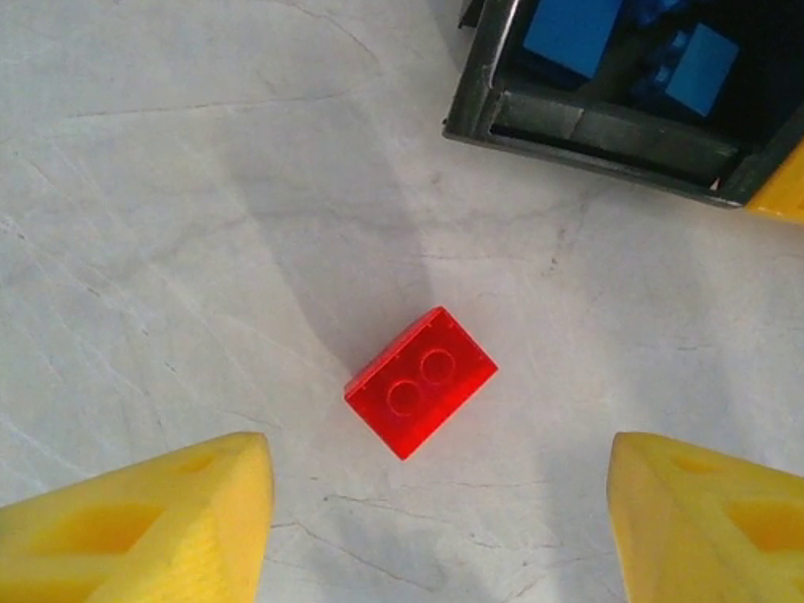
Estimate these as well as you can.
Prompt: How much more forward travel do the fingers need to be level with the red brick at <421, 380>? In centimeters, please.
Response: 11.1

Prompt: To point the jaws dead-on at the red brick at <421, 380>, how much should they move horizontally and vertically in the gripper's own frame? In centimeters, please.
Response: 0.6 to the left and 7.5 down

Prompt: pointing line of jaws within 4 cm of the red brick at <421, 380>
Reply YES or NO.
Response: NO.

